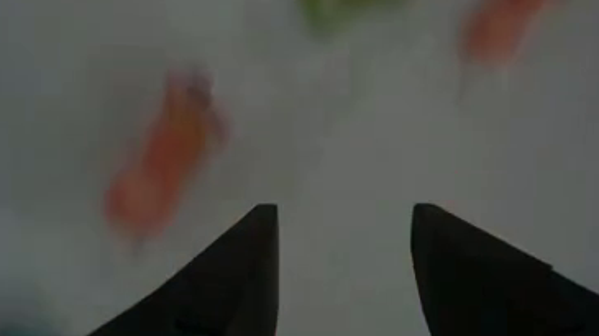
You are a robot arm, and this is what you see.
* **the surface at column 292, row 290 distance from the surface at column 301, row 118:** 7cm
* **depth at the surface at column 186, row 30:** 18cm
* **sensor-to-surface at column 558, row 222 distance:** 24cm
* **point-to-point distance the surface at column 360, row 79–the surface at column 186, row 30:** 7cm
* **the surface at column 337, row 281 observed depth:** 21cm
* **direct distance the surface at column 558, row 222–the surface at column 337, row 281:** 11cm
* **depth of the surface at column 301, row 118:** 20cm
